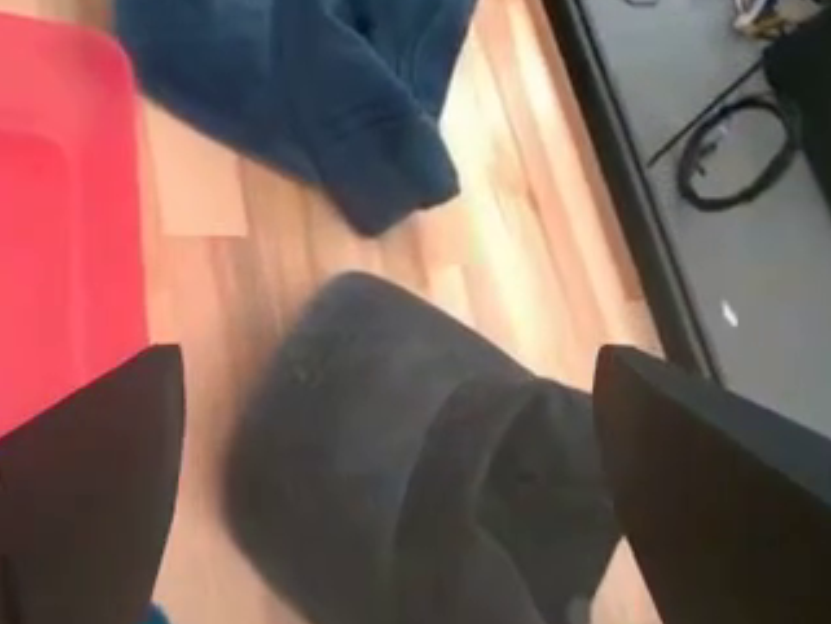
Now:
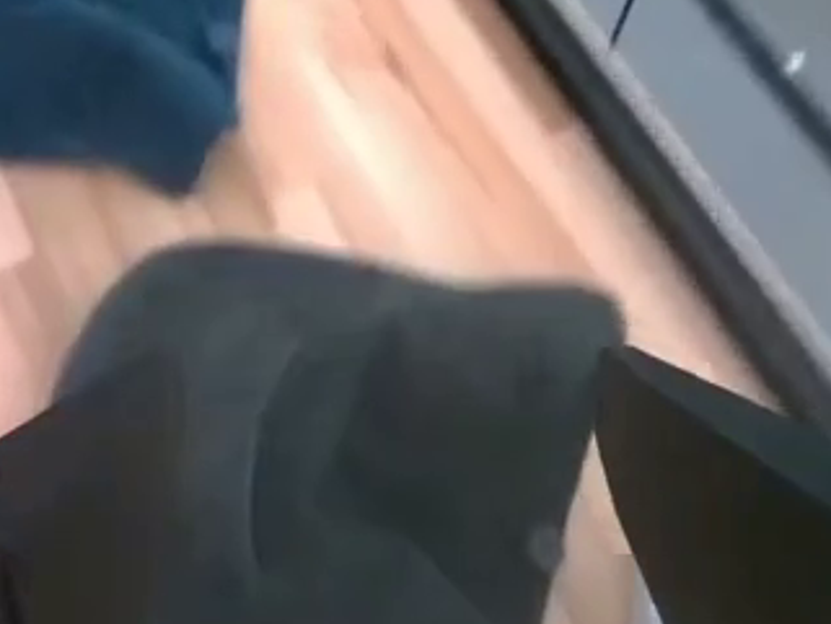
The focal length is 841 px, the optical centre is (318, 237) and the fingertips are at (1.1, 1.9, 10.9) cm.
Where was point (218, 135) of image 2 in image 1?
[432, 203]
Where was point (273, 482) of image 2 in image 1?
[430, 483]
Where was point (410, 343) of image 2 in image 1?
[550, 410]
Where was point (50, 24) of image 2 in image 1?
[356, 67]
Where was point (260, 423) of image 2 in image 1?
[426, 432]
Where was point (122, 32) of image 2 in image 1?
[407, 99]
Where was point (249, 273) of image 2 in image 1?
[422, 315]
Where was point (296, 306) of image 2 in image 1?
[455, 354]
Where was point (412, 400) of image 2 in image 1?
[533, 460]
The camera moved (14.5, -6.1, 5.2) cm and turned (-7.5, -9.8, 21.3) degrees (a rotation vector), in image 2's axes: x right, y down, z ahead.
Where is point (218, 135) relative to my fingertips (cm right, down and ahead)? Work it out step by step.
Same point in image 1: (432, 203)
Lens distortion: small
Corrected for the turn = (432, 203) rotated by (7.5, 9.8, -21.3) degrees = (541, 21)
Parallax in x = 541 − 218 = 323 px
Pixels from centre = 541 − 318 = 223 px
Depth = (focal length × move right − pixels from centre × move ahead) ÷ parallax = (841 × 14.5 − 223 × 5.2) ÷ 323 = (12194.5 − 1159.6) ÷ 323 = 11034.9 ÷ 323 = 34.2 cm
Right of the camera = (x − centre x) × depth ÷ focal length = (218 − 318) × 34.2 ÷ 841 = -4.1 cm
Down from the camera = (y − centre y) × depth ÷ focal length = (135 − 237) × 34.2 ÷ 841 = -4.1 cm
Offset = (right, down, depth) − fingertips = (-4.1, -4.1, 34.2) − (1.1, 1.9, 10.9) = (-5.2, -6.0, 23.3) cm
Between the fingers? no
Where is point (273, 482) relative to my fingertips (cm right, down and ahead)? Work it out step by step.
Same point in image 1: (430, 483)
Lens distortion: small
Corrected for the turn = (430, 483) rotated by (7.5, 9.8, -21.3) degrees = (638, 293)
Parallax in x = 638 − 273 = 365 px
Pixels from centre = 638 − 318 = 320 px
Depth = (focal length × move right − pixels from centre × move ahead) ÷ parallax = (841 × 14.5 − 320 × 5.2) ÷ 365 = (12194.5 − 1664) ÷ 365 = 10530.5 ÷ 365 = 28.9 cm
Right of the camera = (x − centre x) × depth ÷ focal length = (273 − 318) × 28.9 ÷ 841 = -1.5 cm
Down from the camera = (y − centre y) × depth ÷ focal length = (482 − 237) × 28.9 ÷ 841 = 8.4 cm
Offset = (right, down, depth) − fingertips = (-1.5, 8.4, 28.9) − (1.1, 1.9, 10.9) = (-2.6, 6.5, 18.0) cm
Between the fingers? no
